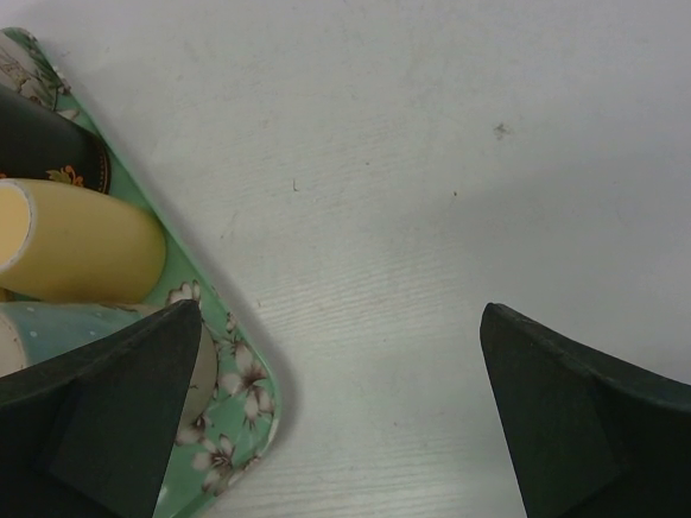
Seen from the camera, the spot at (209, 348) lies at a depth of 13 inches.
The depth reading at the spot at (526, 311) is 11 inches.
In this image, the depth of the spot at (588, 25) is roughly 12 inches.
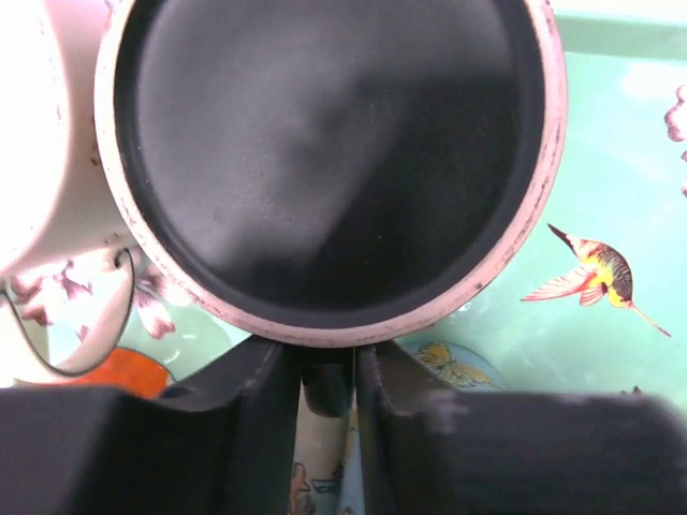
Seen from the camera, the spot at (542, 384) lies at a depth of 9 inches.
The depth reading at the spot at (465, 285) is 4 inches.
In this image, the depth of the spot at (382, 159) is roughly 4 inches.
